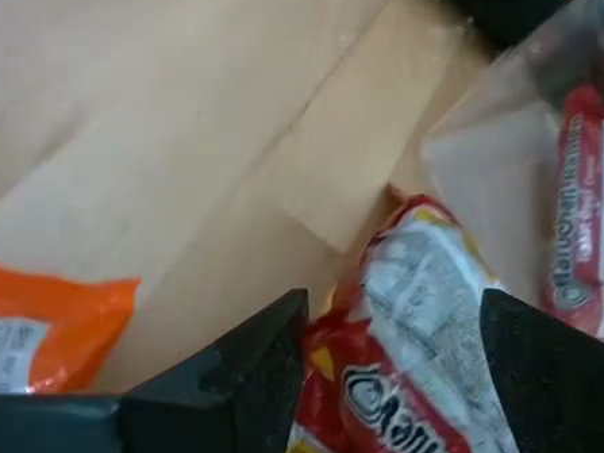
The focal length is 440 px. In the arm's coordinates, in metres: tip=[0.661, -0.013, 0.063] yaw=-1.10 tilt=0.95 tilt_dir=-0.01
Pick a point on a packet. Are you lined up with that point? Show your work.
Packet: pixel (16, 330)
Where the gripper would land, going straight down: (392, 305)
Offset right in the image ≈ -0.077 m
Offset up in the image ≈ -0.010 m
Image right, in the arm's axes = (cos(yaw), sin(yaw)) = (cos(-1.10), sin(-1.10)) = (0.454, -0.891)
Image up, in the arm's axes = (-sin(yaw), cos(yaw)) = (0.891, 0.454)
Move = offset right · image right + offset up · image up = -0.077 · (0.454, -0.891) + (-0.010) · (0.891, 0.454) = (-0.044, 0.064) m
New position = tip + move = (0.661, -0.013) + (-0.044, 0.064) = (0.617, 0.051) m
Length of the move = √((-0.044)² + 0.064²) = 0.078 m
Lined up (within 0.02 m)? 0.078 ≥ 0.02, so no
